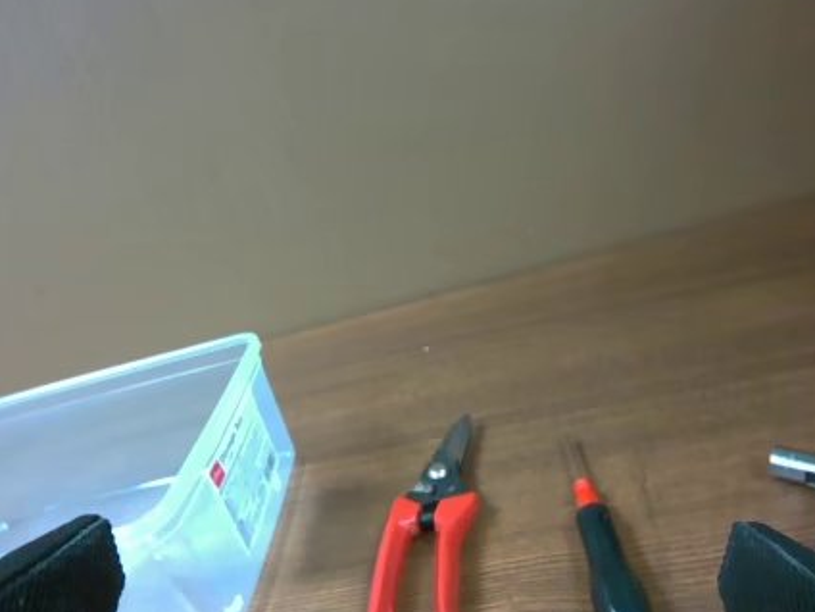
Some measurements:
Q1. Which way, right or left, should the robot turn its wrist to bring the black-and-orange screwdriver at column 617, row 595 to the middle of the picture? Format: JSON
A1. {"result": "right"}

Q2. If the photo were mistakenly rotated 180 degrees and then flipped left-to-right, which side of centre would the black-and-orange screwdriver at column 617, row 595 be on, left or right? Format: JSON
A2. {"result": "right"}

